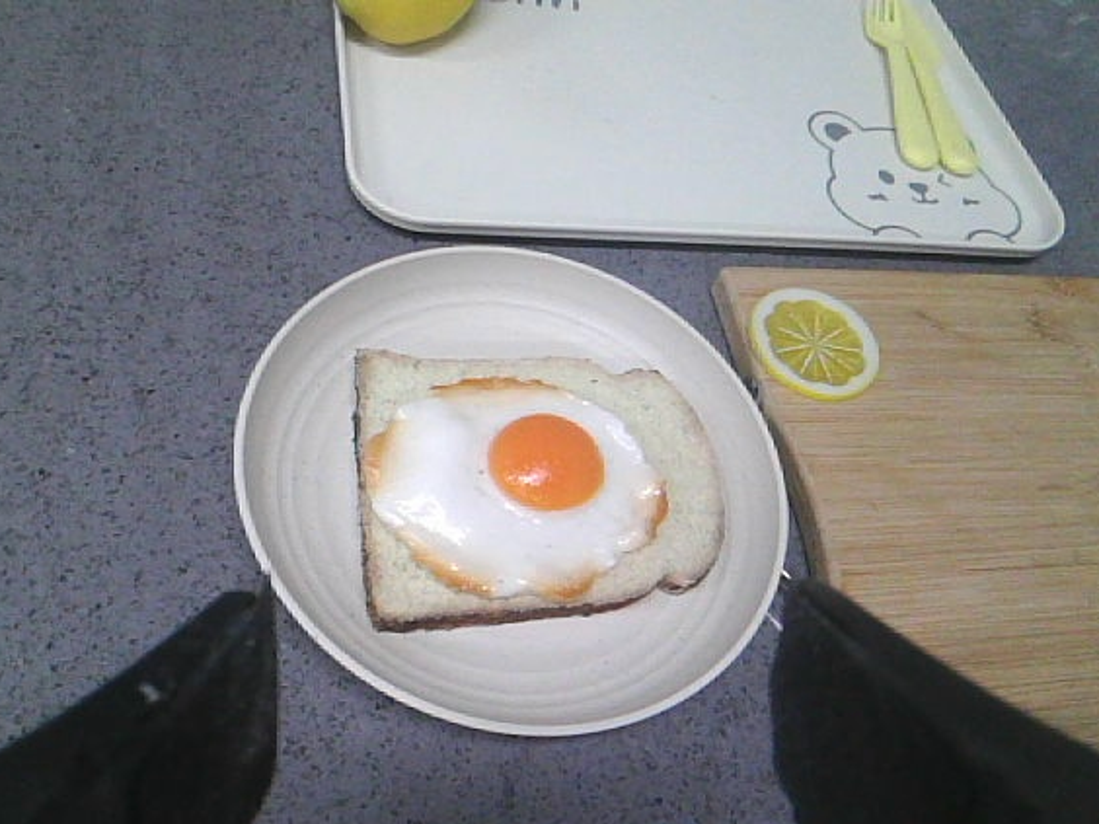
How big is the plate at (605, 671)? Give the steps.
Real span ~ 19.4 cm
Edge pixels: (257, 364), (763, 616)
Apparent span = sqrt((763 - 257)**2 + (616 - 364)**2) = 565 px
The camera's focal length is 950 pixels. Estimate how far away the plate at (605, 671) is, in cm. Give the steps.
Depth = focal length * real span / apparent span = 950 * 19.4 / 565 = 32.6 cm
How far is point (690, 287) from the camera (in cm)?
44.3
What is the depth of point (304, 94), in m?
0.46
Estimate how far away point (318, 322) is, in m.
0.36
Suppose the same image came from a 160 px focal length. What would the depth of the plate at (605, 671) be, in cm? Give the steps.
Depth = focal length * real span / apparent span = 160 * 19.4 / 565 = 5.5 cm
